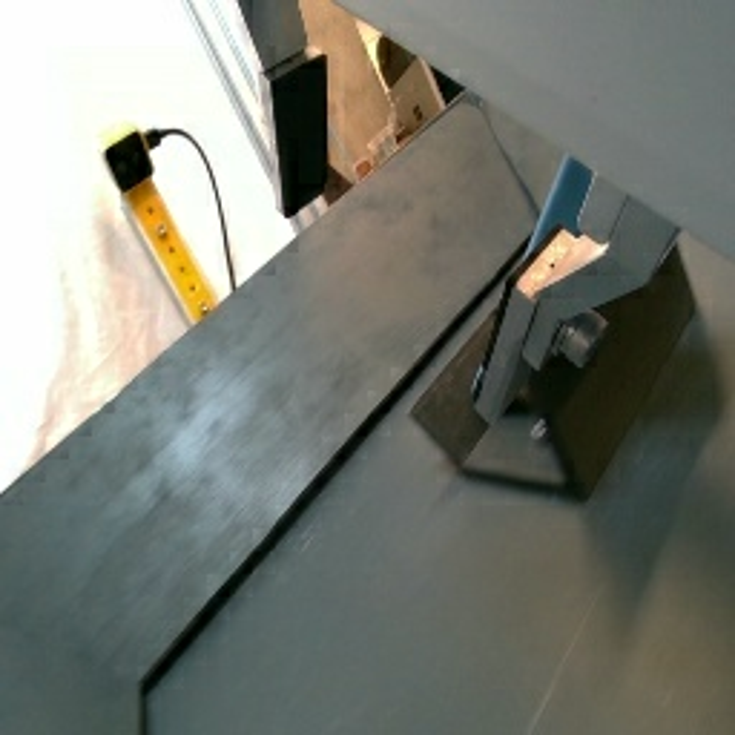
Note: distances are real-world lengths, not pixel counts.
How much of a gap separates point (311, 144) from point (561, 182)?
0.316 feet

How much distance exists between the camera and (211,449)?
397 millimetres

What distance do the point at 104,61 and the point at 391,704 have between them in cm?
60.3

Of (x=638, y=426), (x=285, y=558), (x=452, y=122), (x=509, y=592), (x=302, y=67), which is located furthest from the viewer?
(x=452, y=122)

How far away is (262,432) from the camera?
40.1cm

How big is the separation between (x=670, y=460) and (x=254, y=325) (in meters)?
0.372

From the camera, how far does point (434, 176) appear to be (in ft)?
1.848

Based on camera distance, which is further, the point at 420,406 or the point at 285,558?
the point at 285,558

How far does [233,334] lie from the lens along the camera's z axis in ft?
1.509

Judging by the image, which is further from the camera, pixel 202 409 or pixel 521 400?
pixel 202 409

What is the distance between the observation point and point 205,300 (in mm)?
532

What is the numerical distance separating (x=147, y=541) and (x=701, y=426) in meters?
0.369

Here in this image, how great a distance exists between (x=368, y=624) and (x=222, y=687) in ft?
0.346

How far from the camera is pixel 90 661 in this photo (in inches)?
12.64

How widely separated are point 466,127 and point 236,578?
51.5cm

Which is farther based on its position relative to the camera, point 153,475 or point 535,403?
point 153,475

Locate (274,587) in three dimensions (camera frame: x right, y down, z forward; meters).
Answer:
(-0.059, 0.113, 0.313)

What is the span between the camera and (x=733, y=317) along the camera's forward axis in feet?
0.705

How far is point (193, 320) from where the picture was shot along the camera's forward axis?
0.528m

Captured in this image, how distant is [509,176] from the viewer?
0.556m

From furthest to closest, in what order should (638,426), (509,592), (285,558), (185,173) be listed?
(185,173) > (285,558) > (638,426) > (509,592)

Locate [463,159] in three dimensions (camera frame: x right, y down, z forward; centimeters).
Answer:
(13.5, -20.4, 57.7)

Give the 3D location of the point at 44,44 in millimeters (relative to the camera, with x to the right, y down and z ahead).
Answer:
(-355, -277, 504)
